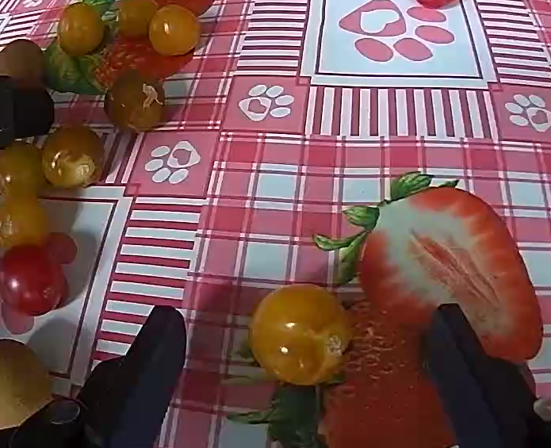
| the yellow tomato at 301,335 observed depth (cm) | 11.0 |
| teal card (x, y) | Not in the image. |
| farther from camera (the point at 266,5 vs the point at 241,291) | point at 266,5 |
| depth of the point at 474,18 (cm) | 18.6 |
